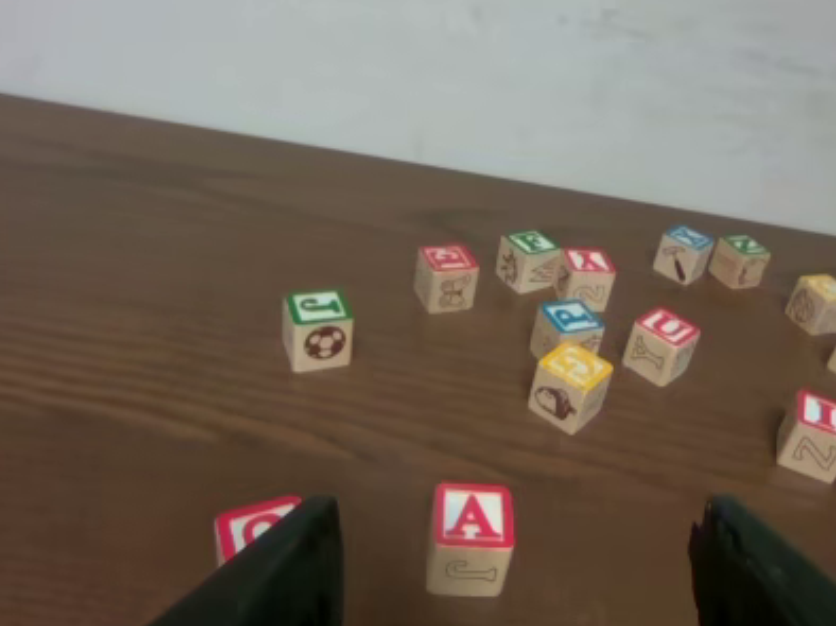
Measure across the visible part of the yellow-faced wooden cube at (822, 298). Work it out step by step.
Actual size ≈ 4.2 cm
Edge pixels: (806, 331), (833, 278)
Apparent size = √((833 - 806)² + (331 - 278)²) = 59 px
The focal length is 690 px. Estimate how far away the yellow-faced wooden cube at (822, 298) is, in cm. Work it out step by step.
Distance = focal length · actual size / apparent size = 690 · 4.2 / 59 = 49.1 cm
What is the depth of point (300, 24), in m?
0.556
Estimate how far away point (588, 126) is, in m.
0.597
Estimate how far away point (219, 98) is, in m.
0.589
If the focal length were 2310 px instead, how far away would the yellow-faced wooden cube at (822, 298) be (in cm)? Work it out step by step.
Distance = focal length · actual size / apparent size = 2310 · 4.2 / 59 = 164.4 cm
